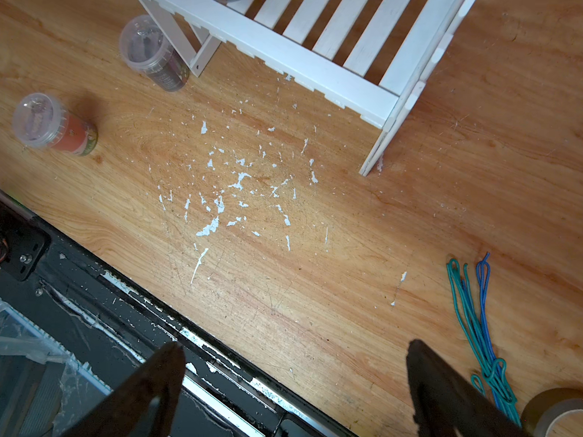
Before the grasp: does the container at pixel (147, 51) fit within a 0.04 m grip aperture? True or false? false
